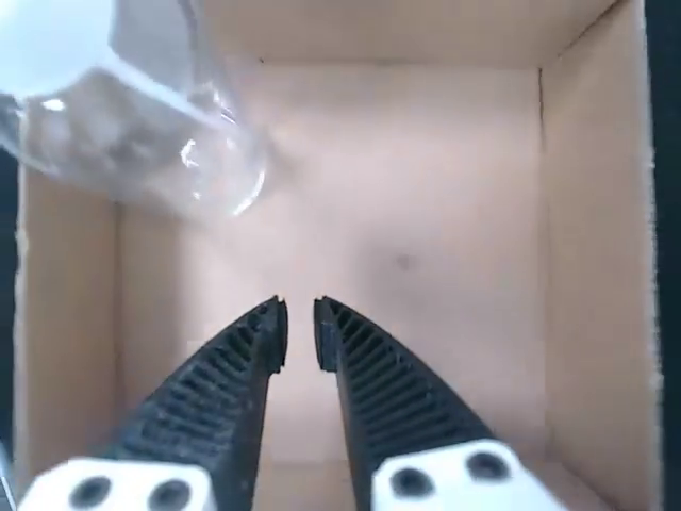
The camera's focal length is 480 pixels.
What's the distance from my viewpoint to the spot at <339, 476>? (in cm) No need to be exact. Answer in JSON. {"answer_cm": 18}
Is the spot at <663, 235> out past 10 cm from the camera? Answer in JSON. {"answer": true}
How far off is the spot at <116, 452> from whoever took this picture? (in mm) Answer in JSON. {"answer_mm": 83}
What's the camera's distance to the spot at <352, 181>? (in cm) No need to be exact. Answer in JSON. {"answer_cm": 18}
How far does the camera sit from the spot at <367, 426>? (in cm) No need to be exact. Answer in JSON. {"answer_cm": 9}
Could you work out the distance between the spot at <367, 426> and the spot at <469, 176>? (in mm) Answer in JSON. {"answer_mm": 121}
